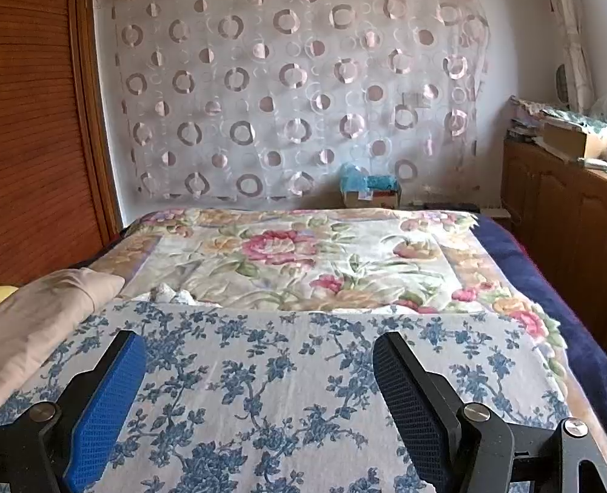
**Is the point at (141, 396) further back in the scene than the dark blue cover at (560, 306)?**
No.

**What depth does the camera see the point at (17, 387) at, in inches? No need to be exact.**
10 in.

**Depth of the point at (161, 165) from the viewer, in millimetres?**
2145 mm.

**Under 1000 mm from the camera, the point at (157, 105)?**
No.

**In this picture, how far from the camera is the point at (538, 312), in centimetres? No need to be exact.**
82 cm.

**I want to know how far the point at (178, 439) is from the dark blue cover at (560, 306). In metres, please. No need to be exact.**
0.98 m.

